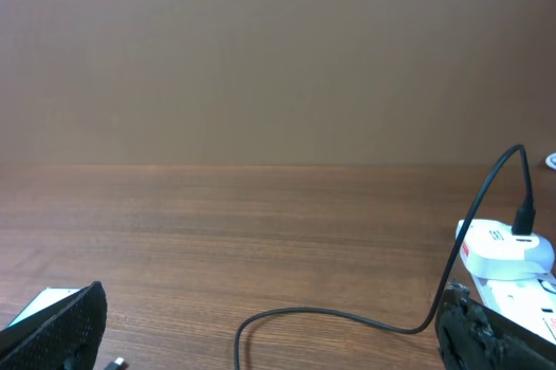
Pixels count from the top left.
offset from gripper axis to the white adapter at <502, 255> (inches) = right: 8.0; down: 4.5
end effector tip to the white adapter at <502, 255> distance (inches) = 11.5
